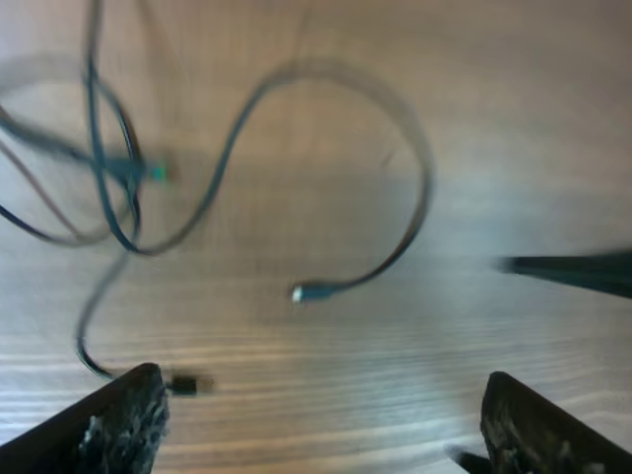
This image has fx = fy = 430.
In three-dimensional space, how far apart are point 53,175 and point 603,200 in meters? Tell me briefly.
Straight line: 0.483 m.
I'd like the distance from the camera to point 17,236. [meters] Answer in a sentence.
I'd estimate 0.259 m.
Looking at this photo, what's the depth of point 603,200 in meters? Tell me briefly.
0.426 m or so.
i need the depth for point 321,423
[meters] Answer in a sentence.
Its depth is about 0.351 m.
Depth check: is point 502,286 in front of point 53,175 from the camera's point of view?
No.
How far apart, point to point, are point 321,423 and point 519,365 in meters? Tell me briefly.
About 0.212 m.
